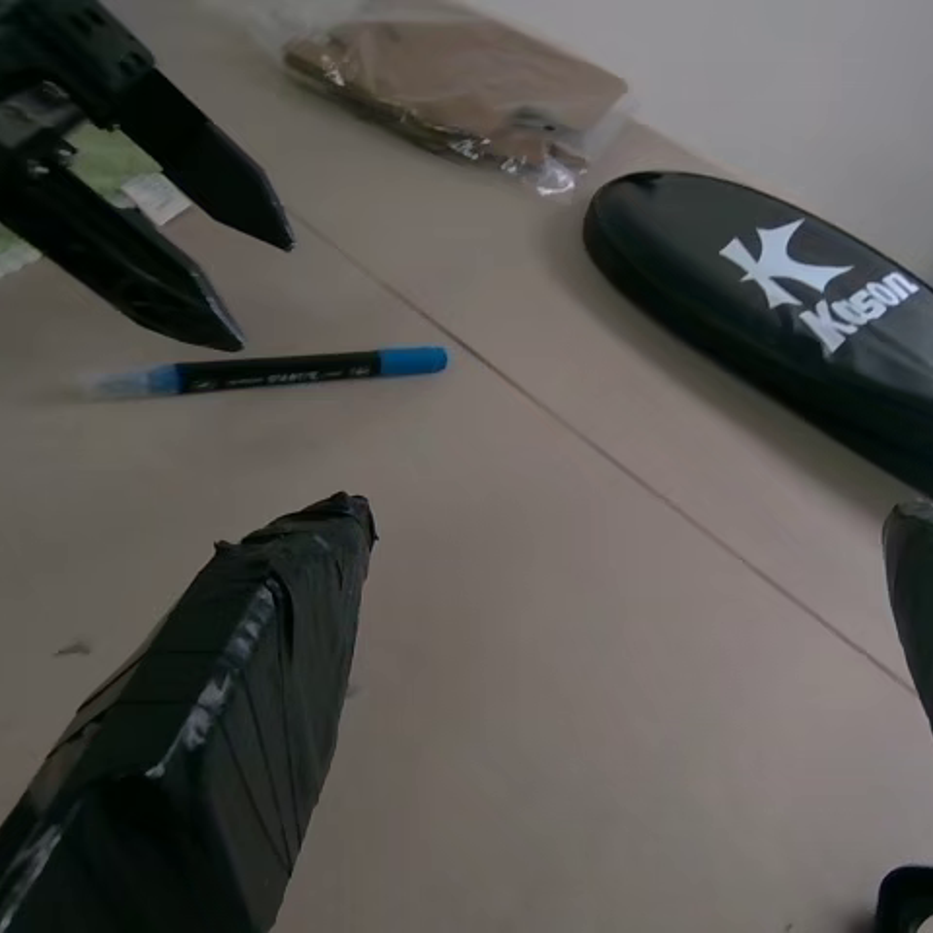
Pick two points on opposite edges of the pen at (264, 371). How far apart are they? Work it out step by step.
Actual span ≈ 13.9 cm
Edges: (90, 386), (446, 356)
Span in pixels = √((446 − 90)² + (386 − 356)²) = 357 px
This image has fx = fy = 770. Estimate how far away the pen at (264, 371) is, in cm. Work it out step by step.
Distance from the camera = focal length × actual span ÷ span in pixels = 770 × 13.9 ÷ 357 = 30.0 cm
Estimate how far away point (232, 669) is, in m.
0.061
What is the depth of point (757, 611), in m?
0.294
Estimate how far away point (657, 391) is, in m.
0.384
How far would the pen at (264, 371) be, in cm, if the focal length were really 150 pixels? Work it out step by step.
Distance from the camera = focal length × actual span ÷ span in pixels = 150 × 13.9 ÷ 357 = 5.8 cm
